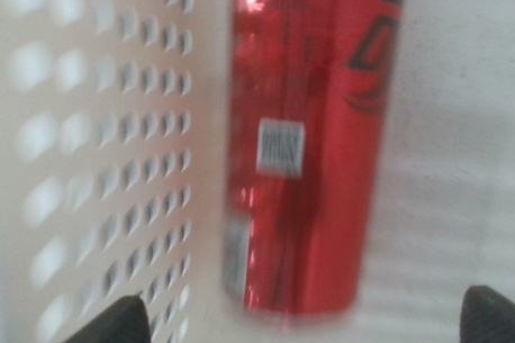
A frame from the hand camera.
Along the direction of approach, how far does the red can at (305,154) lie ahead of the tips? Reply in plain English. Approx. 7.9 centimetres.
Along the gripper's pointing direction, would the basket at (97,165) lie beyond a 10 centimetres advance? no
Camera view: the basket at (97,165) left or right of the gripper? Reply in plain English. Left, judging by the image.
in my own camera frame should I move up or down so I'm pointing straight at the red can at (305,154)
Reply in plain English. Camera frame says up.
